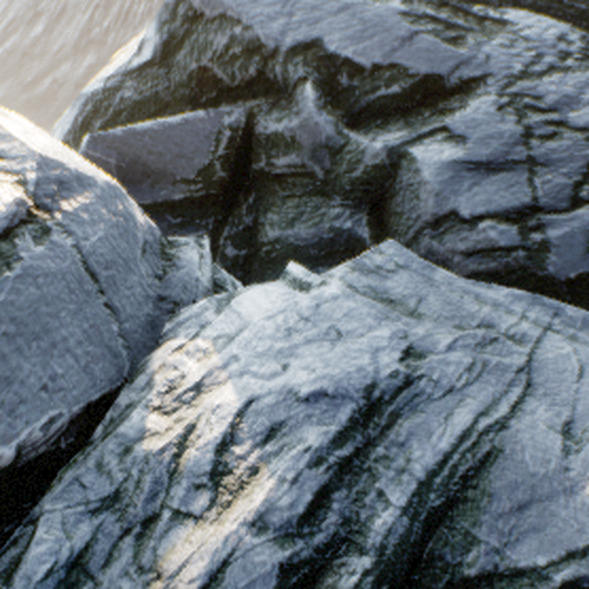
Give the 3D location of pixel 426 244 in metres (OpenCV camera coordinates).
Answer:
(1.64, -0.57, 9.26)

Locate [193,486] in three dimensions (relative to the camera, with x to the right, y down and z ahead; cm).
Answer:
(-81, 153, 515)

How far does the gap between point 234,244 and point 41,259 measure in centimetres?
581

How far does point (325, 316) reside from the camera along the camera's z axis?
6.60 metres

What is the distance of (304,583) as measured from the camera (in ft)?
14.7

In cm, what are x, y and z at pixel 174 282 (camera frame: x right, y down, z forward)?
(-142, -10, 783)

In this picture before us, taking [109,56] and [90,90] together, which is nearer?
[90,90]

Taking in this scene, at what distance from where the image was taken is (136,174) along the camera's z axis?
11376mm

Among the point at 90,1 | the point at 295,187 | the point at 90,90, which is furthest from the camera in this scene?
the point at 90,1

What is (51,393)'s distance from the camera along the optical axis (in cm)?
553

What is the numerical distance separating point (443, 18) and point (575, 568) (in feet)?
29.2

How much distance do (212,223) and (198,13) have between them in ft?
11.7

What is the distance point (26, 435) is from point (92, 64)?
7541cm

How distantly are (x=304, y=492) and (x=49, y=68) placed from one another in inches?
3181

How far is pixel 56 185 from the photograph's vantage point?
7033mm

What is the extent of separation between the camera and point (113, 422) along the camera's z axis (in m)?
6.10

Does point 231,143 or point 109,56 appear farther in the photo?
point 109,56

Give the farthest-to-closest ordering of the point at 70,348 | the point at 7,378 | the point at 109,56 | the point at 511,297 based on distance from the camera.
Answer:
the point at 109,56 > the point at 511,297 > the point at 70,348 > the point at 7,378

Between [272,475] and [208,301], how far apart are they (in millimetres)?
2772

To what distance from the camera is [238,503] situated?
4.91m

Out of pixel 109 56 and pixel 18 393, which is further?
pixel 109 56

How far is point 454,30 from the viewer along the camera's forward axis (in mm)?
11054

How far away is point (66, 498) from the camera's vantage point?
538 centimetres
